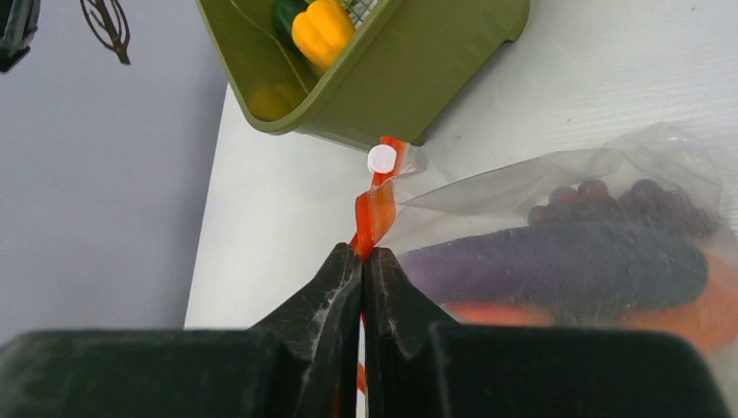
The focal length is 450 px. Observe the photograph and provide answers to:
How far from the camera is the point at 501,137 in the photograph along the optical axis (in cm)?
42.2

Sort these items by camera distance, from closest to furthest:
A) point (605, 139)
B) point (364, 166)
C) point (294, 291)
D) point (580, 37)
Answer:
point (605, 139) < point (580, 37) < point (364, 166) < point (294, 291)

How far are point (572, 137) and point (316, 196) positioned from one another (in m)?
0.325

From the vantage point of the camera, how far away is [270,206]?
657 mm

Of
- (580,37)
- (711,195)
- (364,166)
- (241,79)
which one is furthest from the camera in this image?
(364,166)

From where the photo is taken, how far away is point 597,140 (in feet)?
1.186

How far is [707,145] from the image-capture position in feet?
1.016

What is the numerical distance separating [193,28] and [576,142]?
709 mm

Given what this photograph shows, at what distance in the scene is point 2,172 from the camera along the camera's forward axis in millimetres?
621

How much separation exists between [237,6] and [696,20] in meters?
0.510

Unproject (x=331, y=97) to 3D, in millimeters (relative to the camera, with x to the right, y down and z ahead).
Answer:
(-29, -89, 357)

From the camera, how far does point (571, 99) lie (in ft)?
1.255

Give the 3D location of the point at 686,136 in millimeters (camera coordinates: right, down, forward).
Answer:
(229, -53, 319)

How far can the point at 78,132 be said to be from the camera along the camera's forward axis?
0.684m

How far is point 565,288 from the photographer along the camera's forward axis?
349 millimetres

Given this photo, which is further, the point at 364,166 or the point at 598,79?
the point at 364,166

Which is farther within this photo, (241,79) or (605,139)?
(241,79)

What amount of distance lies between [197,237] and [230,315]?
0.685ft

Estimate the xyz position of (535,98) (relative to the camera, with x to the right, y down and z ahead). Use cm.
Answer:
(15.1, -10.1, 40.5)

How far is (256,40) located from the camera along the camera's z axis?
1.875 ft

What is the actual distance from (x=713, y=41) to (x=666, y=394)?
390mm

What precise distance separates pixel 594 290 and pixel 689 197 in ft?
0.304

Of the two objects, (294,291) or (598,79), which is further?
(294,291)
